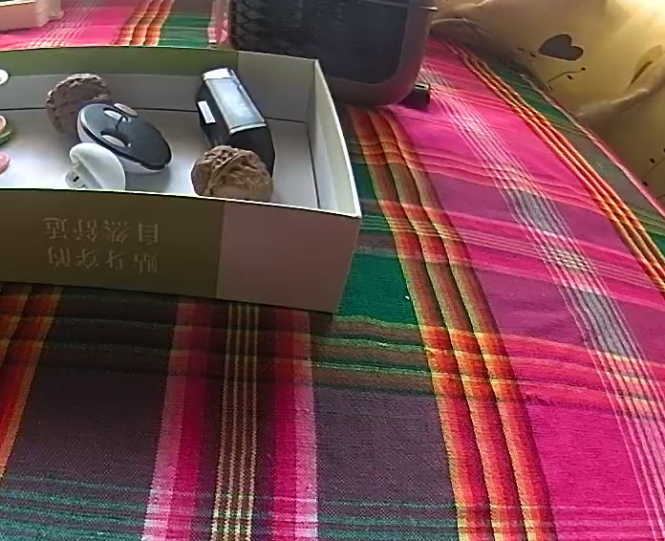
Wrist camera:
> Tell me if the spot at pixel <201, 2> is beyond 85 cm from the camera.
No.
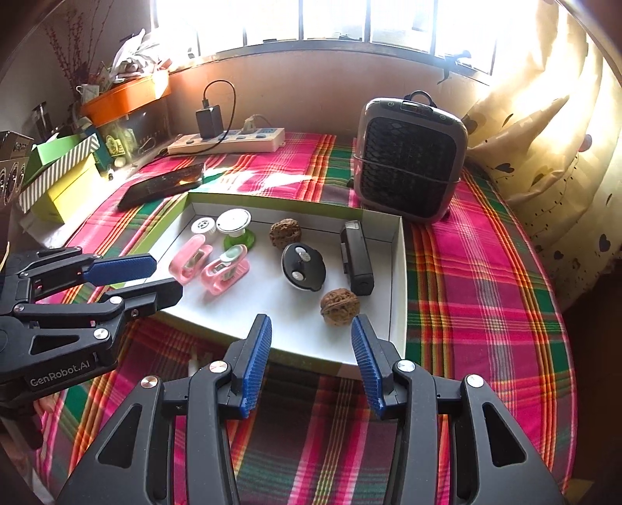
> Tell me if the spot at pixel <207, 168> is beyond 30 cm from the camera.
Yes.
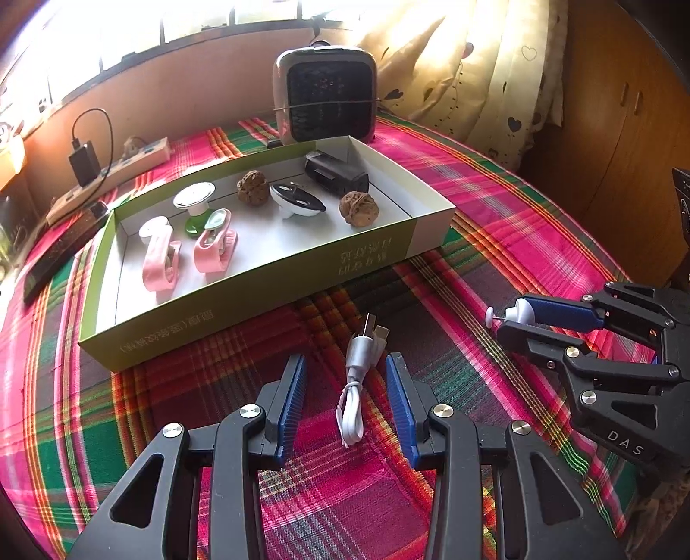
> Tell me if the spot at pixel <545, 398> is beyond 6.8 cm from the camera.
Yes.
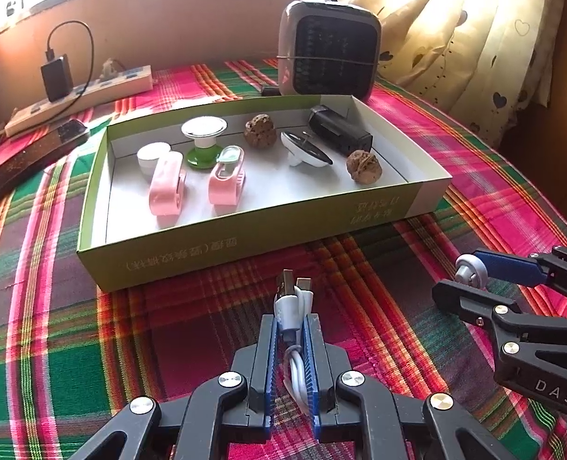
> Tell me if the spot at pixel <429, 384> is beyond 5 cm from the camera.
Yes.
